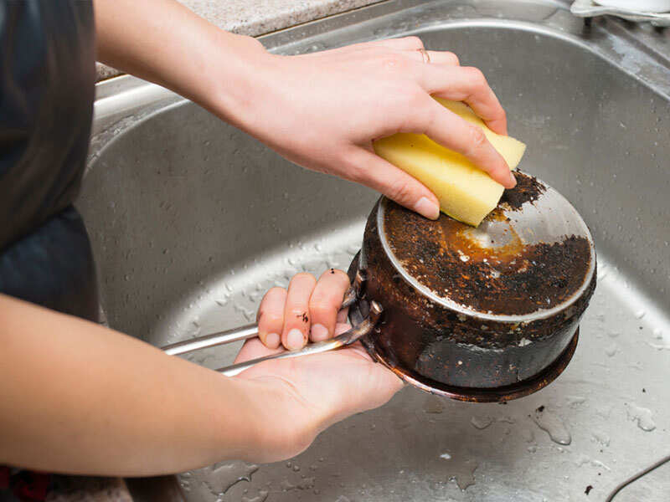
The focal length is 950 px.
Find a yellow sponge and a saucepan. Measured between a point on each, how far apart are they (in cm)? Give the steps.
Yellow sponge: at (452, 168), depth ≈ 60.9 cm
Saucepan: at (465, 295), depth ≈ 57.2 cm
Gap in the image plane ≈ 8.0 cm
Depth gap = 60.9 - 57.2 = 3.7 cm
Total distance = sqrt(gap in the image plane^2 + depth gap^2) = sqrt(8.0^2 + 3.7^2) = 8.8 cm
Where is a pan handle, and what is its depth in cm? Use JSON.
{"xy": [306, 350], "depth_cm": 63.0}
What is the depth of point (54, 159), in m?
0.478
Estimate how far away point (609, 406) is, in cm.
78.4
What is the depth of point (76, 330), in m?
0.432
